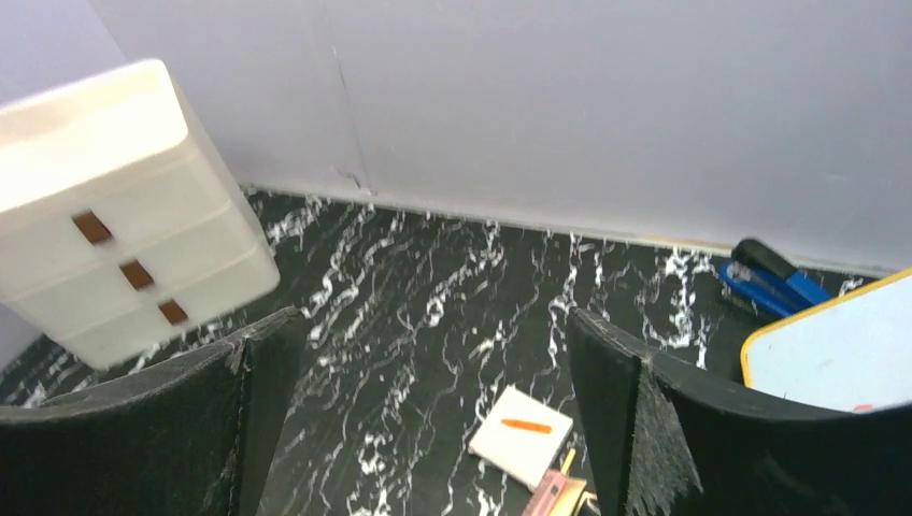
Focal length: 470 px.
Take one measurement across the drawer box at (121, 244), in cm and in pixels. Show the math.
True span ≈ 33.5 cm
Edges: (50, 91), (165, 339)
Apparent span = √((165 - 50)² + (339 - 91)²) = 273 px
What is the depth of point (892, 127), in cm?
46.8
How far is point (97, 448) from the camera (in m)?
0.063
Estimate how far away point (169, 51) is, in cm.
73.7
